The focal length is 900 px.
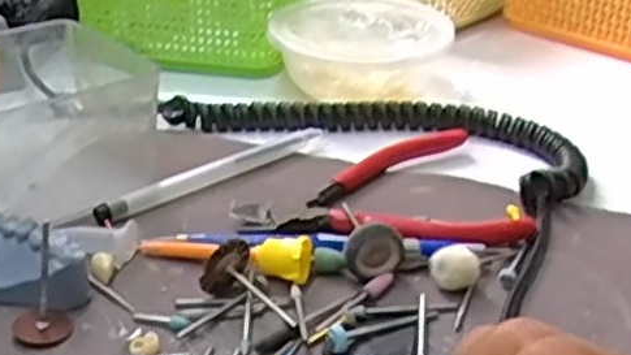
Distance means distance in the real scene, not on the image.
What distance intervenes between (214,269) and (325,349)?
53 millimetres

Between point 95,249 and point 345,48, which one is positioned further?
point 345,48

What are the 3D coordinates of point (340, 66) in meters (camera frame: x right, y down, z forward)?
(0.013, -0.058, 0.471)

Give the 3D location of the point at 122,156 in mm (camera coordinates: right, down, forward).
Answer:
(-91, -10, 422)

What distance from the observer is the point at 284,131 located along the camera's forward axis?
0.473 meters

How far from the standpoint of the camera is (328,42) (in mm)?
494

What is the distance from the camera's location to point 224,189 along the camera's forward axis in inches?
16.66

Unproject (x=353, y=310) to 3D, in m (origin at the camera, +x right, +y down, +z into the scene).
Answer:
(0.014, 0.050, 0.338)

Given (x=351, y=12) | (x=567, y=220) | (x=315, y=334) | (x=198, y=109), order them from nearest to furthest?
(x=315, y=334) → (x=567, y=220) → (x=198, y=109) → (x=351, y=12)

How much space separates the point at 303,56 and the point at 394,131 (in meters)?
0.064

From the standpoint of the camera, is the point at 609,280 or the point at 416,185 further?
the point at 416,185

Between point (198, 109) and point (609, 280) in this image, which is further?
point (198, 109)

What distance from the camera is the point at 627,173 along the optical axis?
0.646 meters

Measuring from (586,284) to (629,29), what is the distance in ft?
0.855

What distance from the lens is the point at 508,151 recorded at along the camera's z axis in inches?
18.12

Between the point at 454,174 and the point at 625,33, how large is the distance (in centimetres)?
20.1

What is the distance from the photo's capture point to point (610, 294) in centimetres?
35.6

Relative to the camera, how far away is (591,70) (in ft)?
1.953

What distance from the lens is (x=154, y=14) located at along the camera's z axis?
531 mm

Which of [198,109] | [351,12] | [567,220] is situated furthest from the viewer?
[351,12]

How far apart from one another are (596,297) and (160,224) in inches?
7.36

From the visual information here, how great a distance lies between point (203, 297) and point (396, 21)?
235 mm

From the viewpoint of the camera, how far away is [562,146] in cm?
44.5
